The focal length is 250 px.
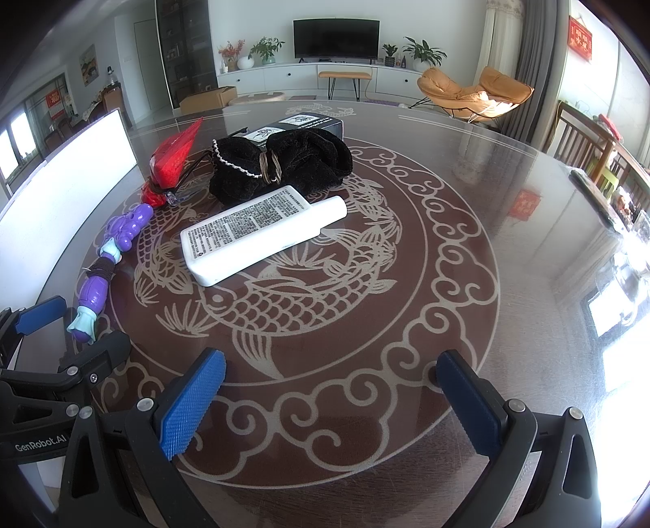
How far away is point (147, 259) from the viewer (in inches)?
5.95

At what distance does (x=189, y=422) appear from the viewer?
2.60 inches

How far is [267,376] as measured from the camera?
0.11 meters

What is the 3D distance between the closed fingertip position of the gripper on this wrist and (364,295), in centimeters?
3.3

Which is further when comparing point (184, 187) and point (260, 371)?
point (184, 187)

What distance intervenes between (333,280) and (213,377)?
0.267 feet

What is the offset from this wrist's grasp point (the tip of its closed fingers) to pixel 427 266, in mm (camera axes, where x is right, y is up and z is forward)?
(60, 44, 17)

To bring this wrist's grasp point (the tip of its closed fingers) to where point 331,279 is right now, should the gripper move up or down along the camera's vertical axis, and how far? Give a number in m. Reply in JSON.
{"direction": "up", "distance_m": 0.036}

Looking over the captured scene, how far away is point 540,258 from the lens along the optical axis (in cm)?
15.3

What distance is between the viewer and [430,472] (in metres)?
0.08

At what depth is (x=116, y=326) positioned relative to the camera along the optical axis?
11.8 centimetres

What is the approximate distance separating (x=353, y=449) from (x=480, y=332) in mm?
91

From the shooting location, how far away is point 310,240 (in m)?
0.16

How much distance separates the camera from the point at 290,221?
144mm

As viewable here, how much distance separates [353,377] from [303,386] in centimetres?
2.3

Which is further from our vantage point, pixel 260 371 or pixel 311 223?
pixel 311 223

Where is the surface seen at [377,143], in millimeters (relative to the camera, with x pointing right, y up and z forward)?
(56, 153, 253)

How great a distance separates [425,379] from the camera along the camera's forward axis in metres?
0.11

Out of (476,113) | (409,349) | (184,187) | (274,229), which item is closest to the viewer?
(409,349)

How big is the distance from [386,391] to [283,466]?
0.06 metres

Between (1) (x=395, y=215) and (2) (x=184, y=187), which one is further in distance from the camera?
(2) (x=184, y=187)

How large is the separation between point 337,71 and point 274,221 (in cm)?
268.1

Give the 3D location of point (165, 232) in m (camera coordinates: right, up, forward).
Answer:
(-0.132, 0.037, 0.168)

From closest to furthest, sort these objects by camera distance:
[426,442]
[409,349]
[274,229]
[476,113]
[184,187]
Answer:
1. [426,442]
2. [409,349]
3. [274,229]
4. [184,187]
5. [476,113]

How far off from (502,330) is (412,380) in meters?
0.07

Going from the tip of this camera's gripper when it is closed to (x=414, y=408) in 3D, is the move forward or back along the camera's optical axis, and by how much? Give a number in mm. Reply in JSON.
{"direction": "back", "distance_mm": 31}

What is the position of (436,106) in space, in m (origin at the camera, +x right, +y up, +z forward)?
(0.904, 1.445, 1.605)
